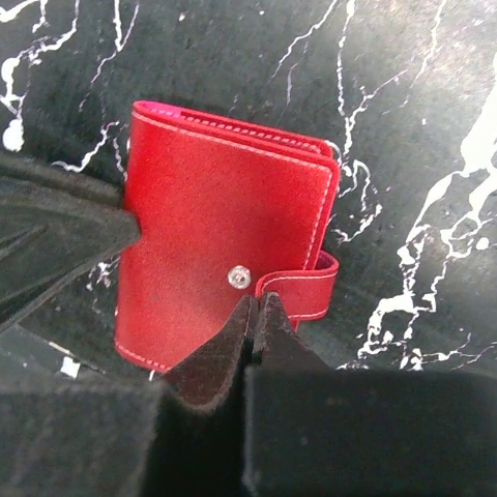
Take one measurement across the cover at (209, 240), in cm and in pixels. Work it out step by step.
Physical size ≈ 6.8 cm
Edge pixels: (140, 235), (321, 250)
Size in the image = √((321 - 140)² + (250 - 235)²) = 182 px
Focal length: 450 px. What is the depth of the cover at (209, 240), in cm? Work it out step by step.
Depth = focal length · physical size / size in the image = 450 · 6.8 / 182 = 16.8 cm
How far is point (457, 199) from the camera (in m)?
0.163
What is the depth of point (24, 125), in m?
0.179
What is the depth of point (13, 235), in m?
0.137
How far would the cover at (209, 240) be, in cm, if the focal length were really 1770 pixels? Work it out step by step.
Depth = focal length · physical size / size in the image = 1770 · 6.8 / 182 = 66.1 cm
